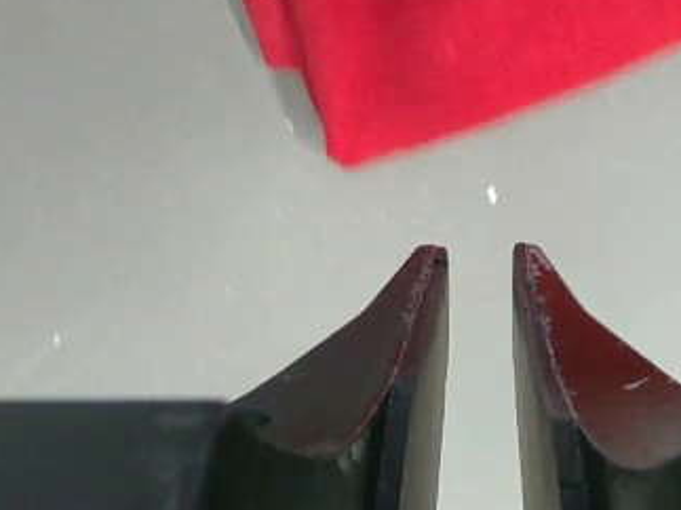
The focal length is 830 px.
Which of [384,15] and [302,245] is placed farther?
[302,245]

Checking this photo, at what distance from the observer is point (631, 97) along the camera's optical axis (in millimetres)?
244

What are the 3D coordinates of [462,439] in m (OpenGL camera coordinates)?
(0.043, -0.064, -0.295)

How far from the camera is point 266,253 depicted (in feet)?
0.809

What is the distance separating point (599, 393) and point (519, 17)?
0.144 metres

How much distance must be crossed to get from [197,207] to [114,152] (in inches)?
1.03

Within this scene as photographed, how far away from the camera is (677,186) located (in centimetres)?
26.3

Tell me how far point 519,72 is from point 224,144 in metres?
0.082

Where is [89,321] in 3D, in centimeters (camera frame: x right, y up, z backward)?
(-6.9, -1.8, -24.6)

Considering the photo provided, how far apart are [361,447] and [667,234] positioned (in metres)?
0.236

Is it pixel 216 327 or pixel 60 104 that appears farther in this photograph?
pixel 216 327

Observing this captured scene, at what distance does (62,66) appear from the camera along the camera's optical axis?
211 mm

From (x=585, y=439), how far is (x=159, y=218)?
184 mm

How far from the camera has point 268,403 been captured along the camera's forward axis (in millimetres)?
83

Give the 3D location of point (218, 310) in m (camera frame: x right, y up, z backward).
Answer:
(-0.035, -0.016, -0.252)

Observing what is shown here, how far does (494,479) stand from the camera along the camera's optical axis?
30.7cm

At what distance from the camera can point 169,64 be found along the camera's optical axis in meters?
0.215

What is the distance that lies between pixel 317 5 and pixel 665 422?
148 millimetres

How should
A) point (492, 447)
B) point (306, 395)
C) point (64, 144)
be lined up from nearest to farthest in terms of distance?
point (306, 395)
point (64, 144)
point (492, 447)

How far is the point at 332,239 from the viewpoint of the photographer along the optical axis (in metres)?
0.248

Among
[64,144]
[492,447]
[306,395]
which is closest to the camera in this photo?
[306,395]

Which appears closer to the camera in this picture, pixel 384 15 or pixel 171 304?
pixel 384 15

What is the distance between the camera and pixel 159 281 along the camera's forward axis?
244 millimetres
